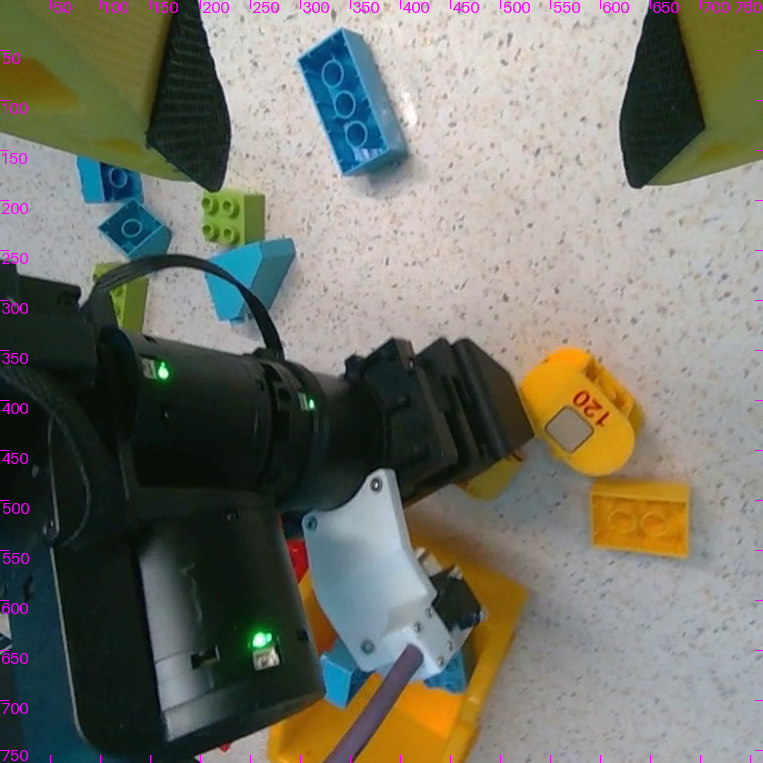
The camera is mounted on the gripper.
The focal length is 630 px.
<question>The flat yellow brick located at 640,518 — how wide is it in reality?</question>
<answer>4.8 cm.</answer>
